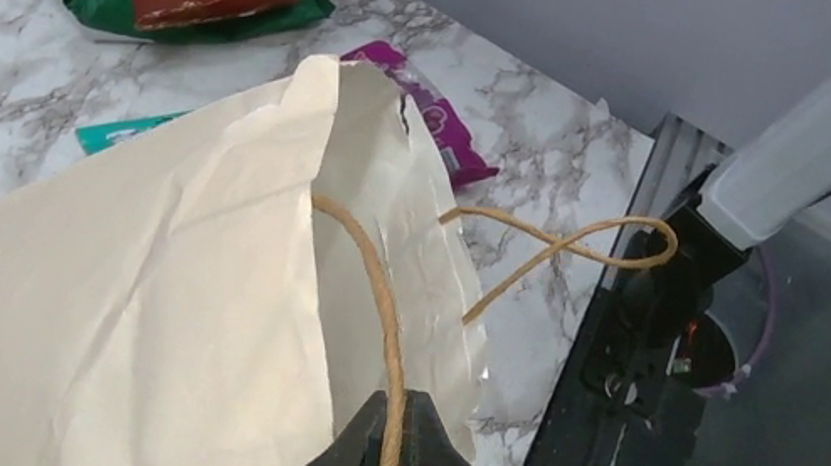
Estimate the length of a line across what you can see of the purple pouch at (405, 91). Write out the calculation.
True size ≈ 16.5 cm
Endpoints: (365, 44), (480, 178)
Size in pixels = √((480 − 365)² + (178 − 44)²) = 177 px
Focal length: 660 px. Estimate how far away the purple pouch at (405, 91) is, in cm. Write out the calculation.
Depth = focal length × true size ÷ size in pixels = 660 × 16.5 ÷ 177 = 61.5 cm
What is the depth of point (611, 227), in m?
0.658
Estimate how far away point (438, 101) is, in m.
0.589
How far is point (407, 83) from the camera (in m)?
0.595
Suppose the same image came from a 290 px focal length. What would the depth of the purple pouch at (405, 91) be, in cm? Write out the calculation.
Depth = focal length × true size ÷ size in pixels = 290 × 16.5 ÷ 177 = 27.0 cm
